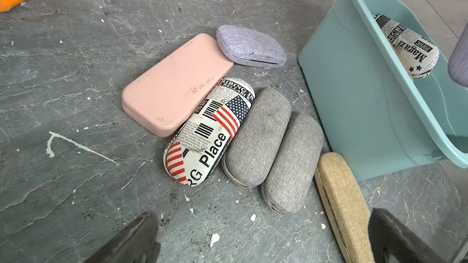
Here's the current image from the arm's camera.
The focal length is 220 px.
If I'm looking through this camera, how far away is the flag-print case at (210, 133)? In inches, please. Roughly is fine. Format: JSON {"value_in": 10}
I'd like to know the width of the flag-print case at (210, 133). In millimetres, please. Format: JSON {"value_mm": 58}
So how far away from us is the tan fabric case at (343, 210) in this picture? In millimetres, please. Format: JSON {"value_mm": 305}
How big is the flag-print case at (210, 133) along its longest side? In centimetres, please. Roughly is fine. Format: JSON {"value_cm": 16}
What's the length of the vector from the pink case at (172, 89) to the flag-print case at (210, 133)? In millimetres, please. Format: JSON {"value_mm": 71}
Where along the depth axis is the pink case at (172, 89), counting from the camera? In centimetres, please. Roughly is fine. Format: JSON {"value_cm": 27}
